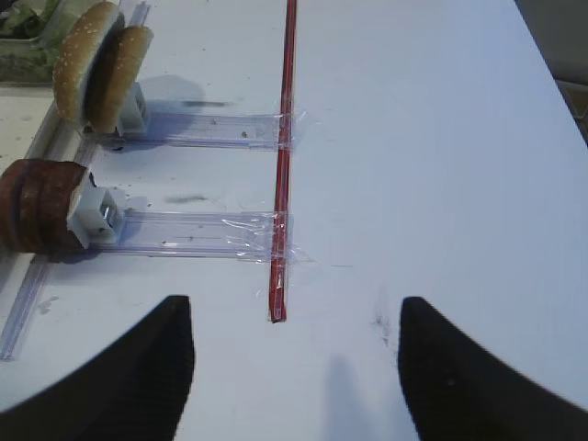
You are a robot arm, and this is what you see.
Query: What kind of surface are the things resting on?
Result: They are resting on a smooth, pale white tabletop.
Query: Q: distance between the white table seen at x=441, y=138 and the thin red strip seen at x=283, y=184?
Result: around 15.1 cm
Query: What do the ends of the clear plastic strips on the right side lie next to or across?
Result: They lie across the long thin red strip.
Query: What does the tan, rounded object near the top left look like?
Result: It looks like a toy burger bun with sesame seeds.
